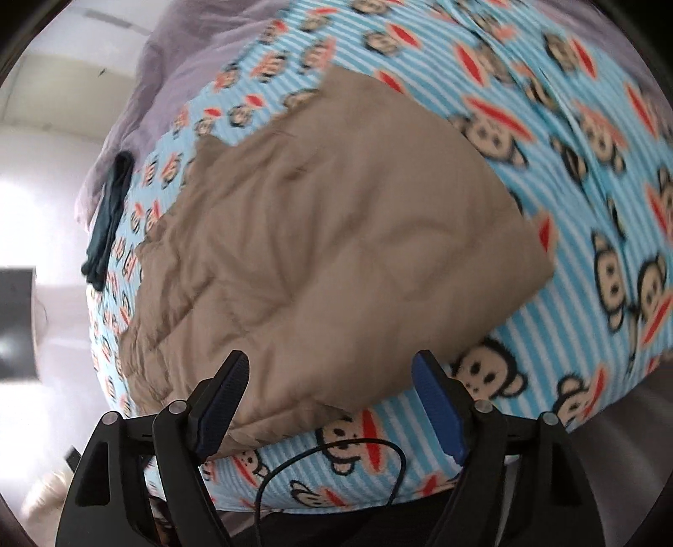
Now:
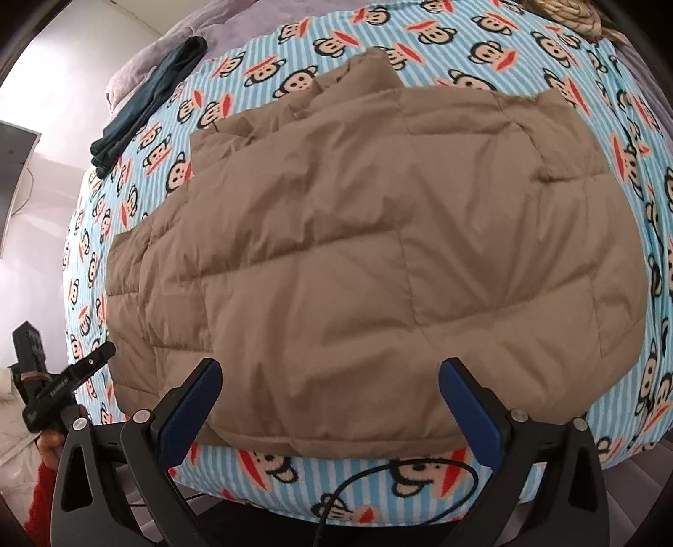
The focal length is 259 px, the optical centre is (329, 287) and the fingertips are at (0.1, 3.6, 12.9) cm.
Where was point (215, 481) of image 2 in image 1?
[232, 492]
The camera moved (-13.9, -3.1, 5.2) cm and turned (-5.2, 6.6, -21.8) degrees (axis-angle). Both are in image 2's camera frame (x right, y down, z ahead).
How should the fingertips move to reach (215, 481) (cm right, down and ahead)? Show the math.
Same point in image 1: (232, 492)
Lens distortion: too large to triangulate
Estimated depth: about 22.7 cm
Right of the camera: about -14.0 cm
Down from the camera: about 23.8 cm
From the fingertips = (right, down, depth) - fingertips = (-14.0, 23.8, 22.7) - (0.1, 3.6, 12.9) = (-14.1, 20.2, 9.8) cm
Would the fingertips close on that exact spot? no
